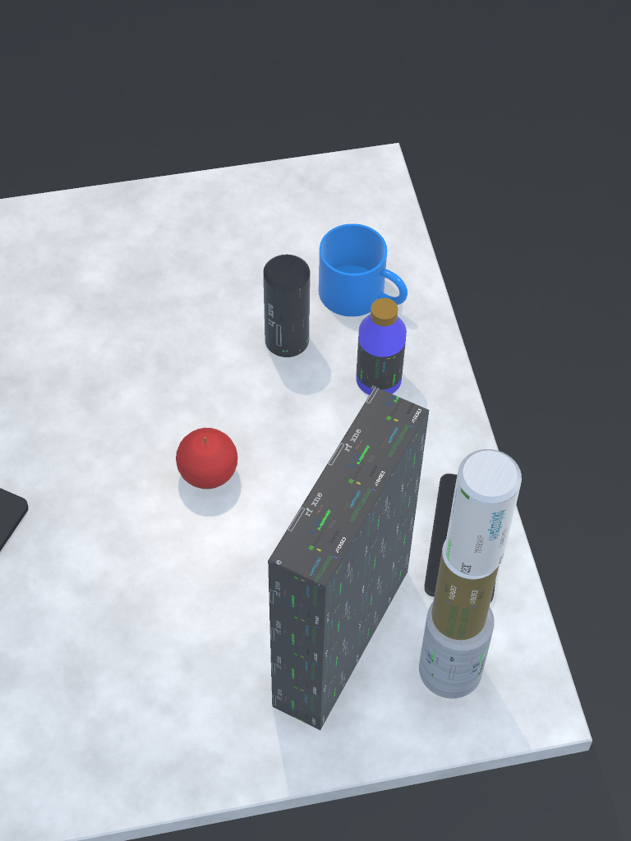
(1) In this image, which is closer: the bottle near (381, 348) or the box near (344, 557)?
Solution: The box.
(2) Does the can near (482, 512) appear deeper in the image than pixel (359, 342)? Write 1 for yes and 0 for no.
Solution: 0
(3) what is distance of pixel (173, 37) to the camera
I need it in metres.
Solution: ~3.06 meters.
